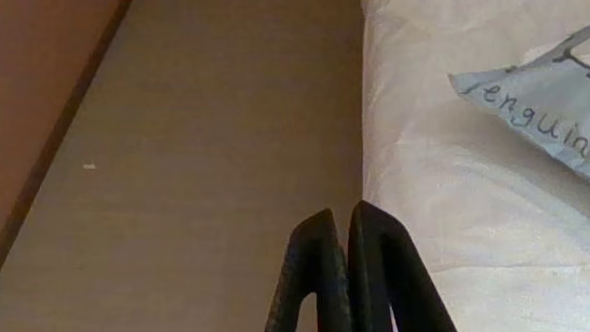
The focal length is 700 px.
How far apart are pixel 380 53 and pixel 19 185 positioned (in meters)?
0.919

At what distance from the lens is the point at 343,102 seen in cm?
184.1

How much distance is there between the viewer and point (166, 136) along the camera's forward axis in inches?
68.54

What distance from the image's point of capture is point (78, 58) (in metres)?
1.866

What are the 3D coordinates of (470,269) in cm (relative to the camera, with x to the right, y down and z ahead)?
(15.2, 9.0, 60.0)

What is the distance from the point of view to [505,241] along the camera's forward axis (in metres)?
0.621

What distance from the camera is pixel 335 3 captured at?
7.438ft

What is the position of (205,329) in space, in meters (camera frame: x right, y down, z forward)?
(-0.163, 0.303, 1.272)

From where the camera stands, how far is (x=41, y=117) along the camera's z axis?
1.624 m

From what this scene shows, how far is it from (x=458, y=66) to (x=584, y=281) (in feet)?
1.174

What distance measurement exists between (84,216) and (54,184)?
14.5 centimetres

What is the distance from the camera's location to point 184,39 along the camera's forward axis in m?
2.108

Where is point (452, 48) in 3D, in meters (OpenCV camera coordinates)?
(0.197, -0.143, 0.906)

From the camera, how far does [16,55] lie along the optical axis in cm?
150.5

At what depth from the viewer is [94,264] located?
55.44 inches

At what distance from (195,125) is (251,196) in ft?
1.025

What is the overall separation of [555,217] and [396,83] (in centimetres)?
29.4

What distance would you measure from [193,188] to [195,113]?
30.0cm
